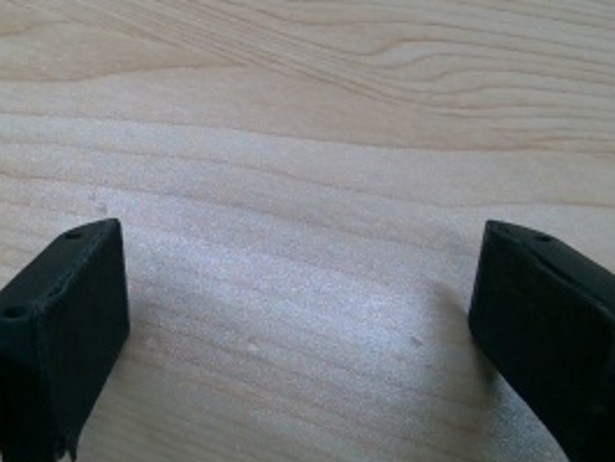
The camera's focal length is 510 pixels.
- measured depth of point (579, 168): 13 centimeters.
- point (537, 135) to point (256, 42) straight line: 8 centimeters.
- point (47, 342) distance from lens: 6 centimeters.
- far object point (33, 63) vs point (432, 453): Point (33, 63).
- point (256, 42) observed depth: 14 centimeters.
